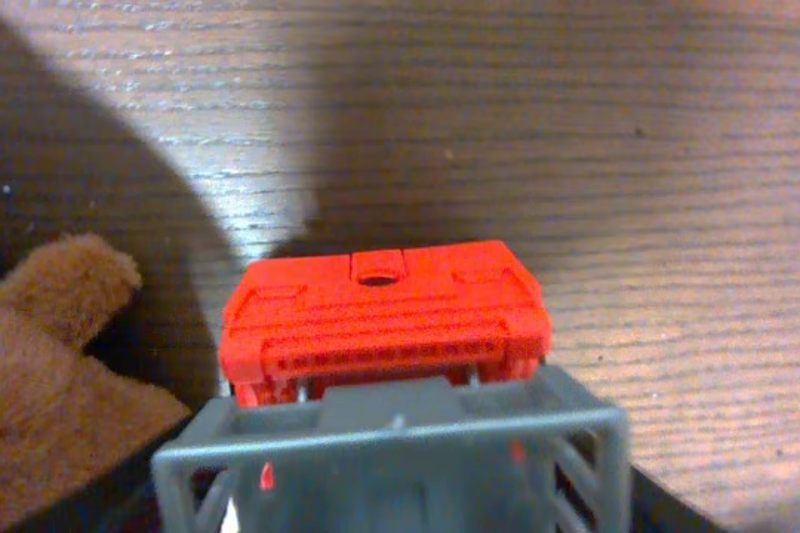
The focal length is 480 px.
How far does the brown plush toy at (28, 419) sit from the gripper fingertips in centimeters?
Answer:
6.1 centimetres
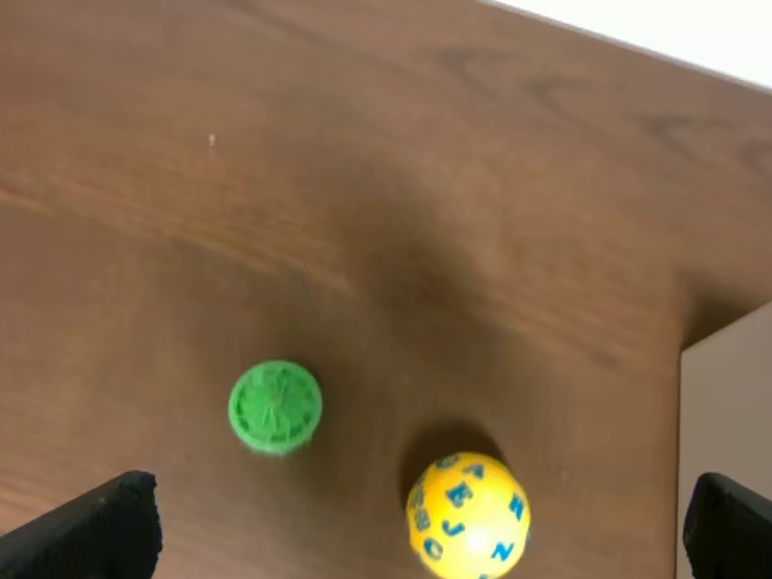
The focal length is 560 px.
How far does the green round toy at (276, 401) sit from the gripper fingertips in centimeters?
Answer:
23.3 centimetres
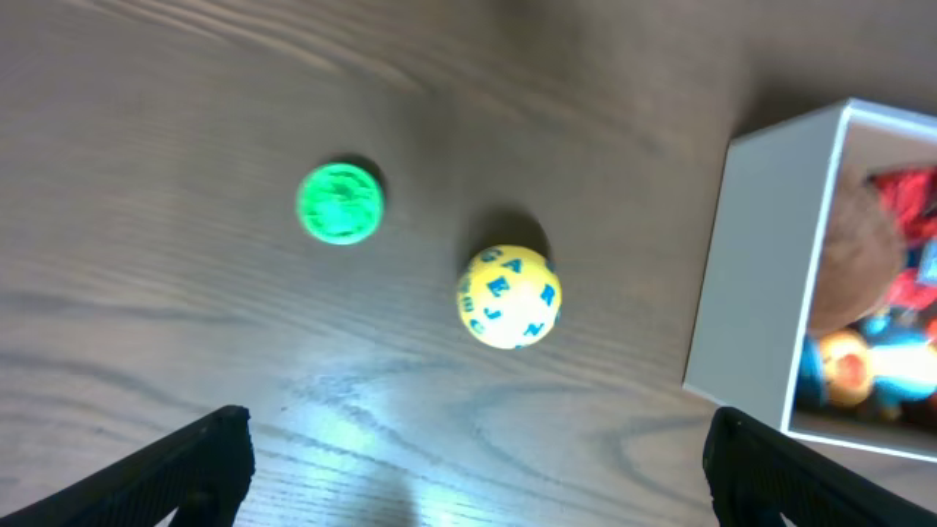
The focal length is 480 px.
How far does the brown plush toy at (864, 256) sit from the gripper fingertips in centimeters?
Answer:
29.8 centimetres
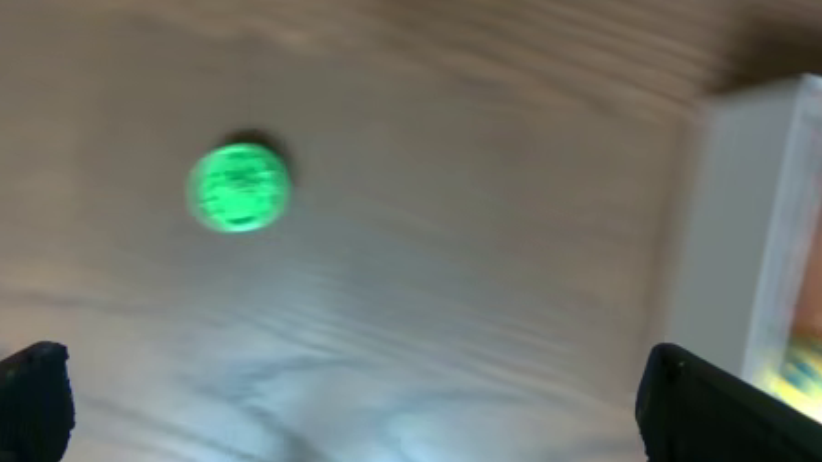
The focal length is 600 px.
How far does the green round toy at (238, 182) sit from the gripper fingertips in centimeters?
Answer:
26.6 centimetres
